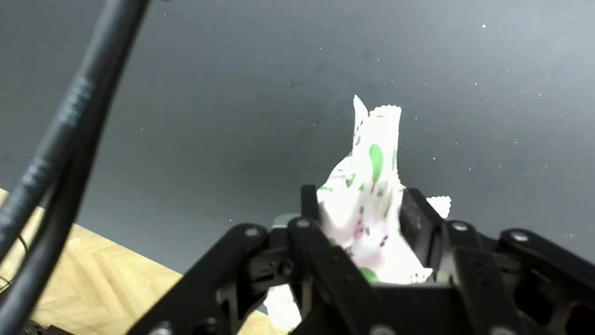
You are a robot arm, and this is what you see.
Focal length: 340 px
Depth reading at the spot at pixel (279,130), in centimetres?
Answer: 43.1
Depth reading at the spot at pixel (249,170), in centimetres?
Answer: 45.7
Depth reading at the spot at pixel (154,36), in centimetres?
Answer: 40.4
